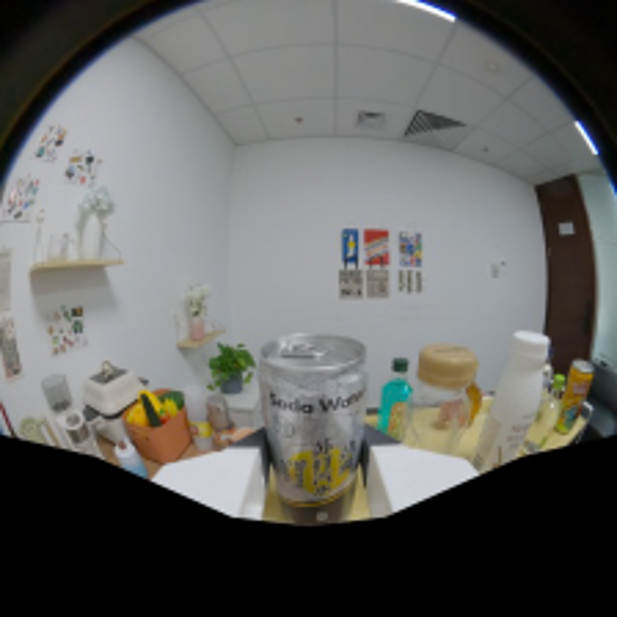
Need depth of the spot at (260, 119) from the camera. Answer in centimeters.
144

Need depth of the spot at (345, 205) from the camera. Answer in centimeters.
184

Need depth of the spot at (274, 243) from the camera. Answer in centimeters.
192

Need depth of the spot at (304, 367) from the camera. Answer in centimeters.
8

